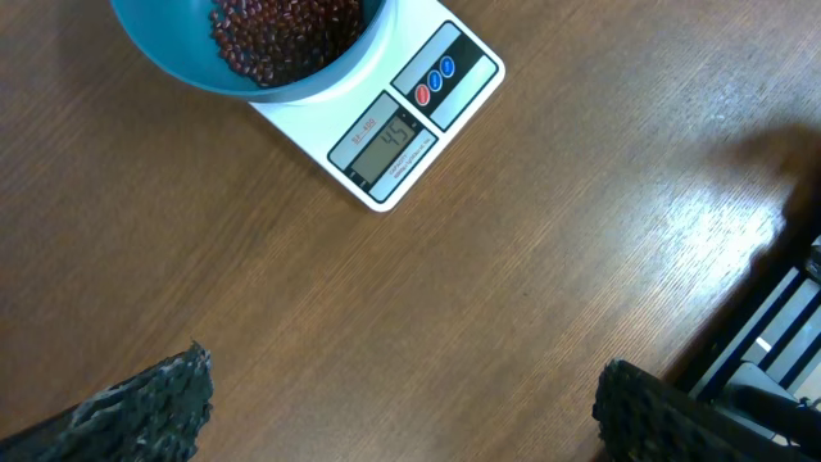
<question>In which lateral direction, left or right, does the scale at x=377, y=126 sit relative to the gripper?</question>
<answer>left</answer>
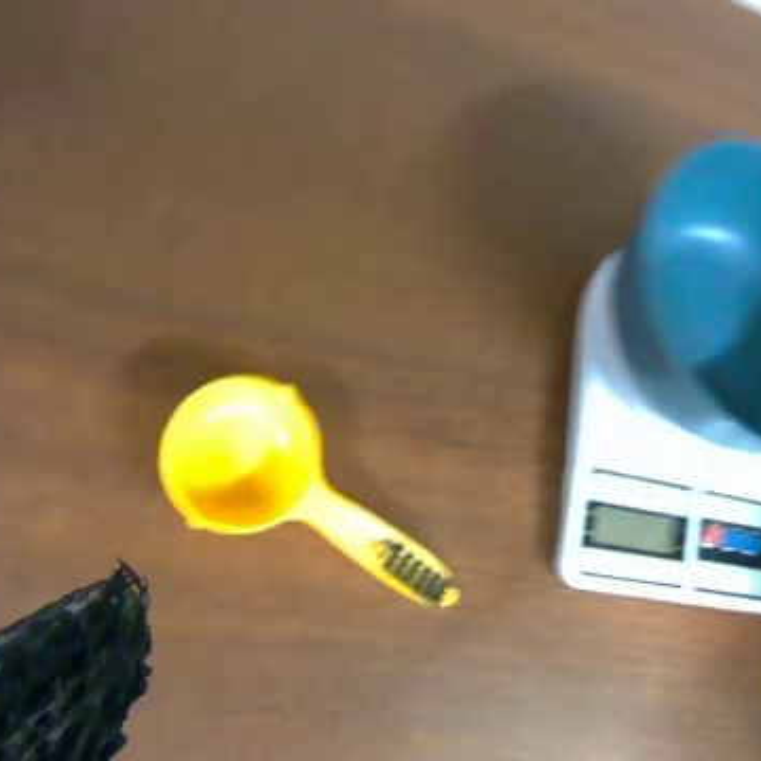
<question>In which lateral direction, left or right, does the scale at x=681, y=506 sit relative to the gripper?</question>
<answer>right</answer>
